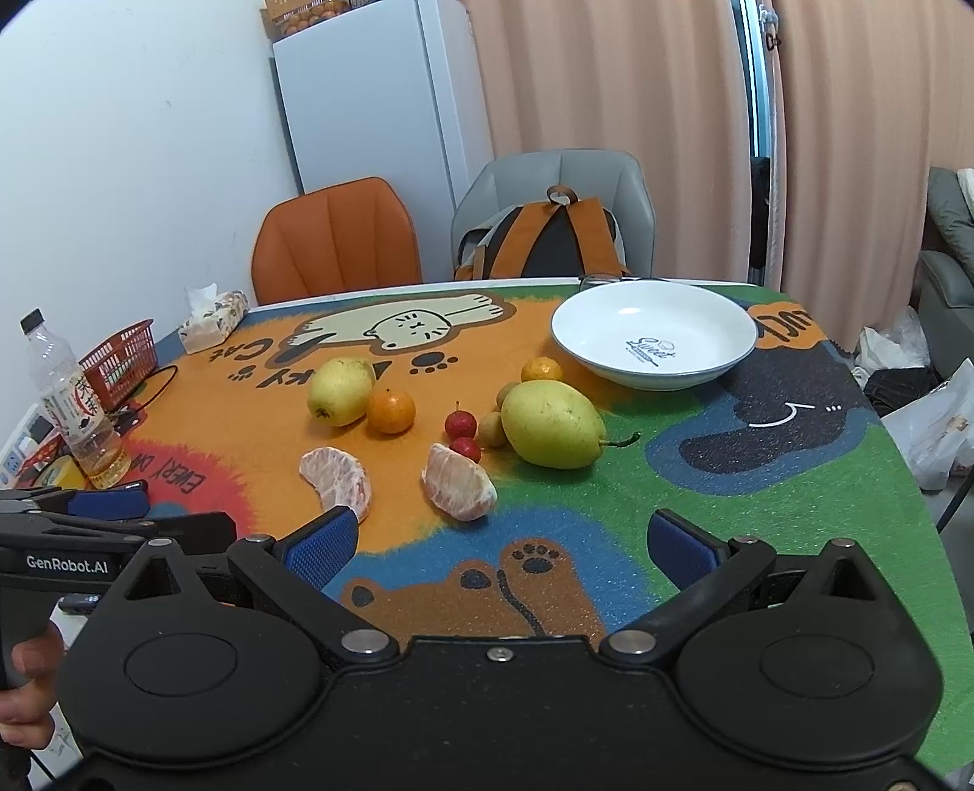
Q: Looking at the pear, how wide is it (cm)?
A: 8.1 centimetres
Q: So how far away from us is the pear in this picture (cm)?
A: 30.1 centimetres
Q: Kindly provide the distance between the segments at (460, 482) and the pear at (553, 423). Answer in cm.
A: 7.2 centimetres
Q: What's the distance to the segments from the camera position (cm)?
A: 29.3 centimetres
